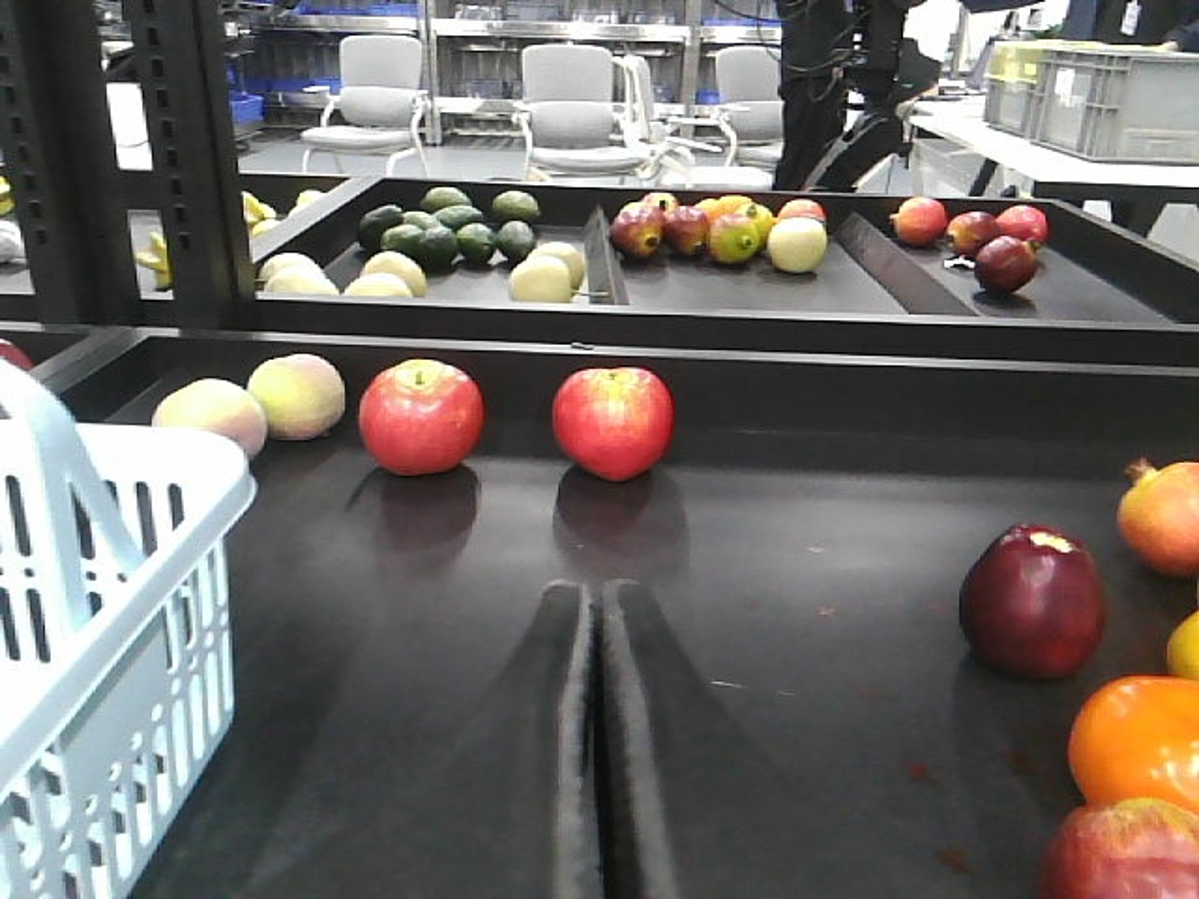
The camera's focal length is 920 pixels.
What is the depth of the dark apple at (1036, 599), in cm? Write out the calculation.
Actual size ≈ 8.5 cm
Edges: (1001, 671), (1068, 537)
Size in pixels = √((1068 - 1001)² + (671 - 537)²) = 150 px
Depth = focal length × actual size / size in pixels = 920 × 8.5 / 150 = 52.1 cm
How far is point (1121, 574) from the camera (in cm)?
65.1
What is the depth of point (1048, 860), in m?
0.374
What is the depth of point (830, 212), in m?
1.578
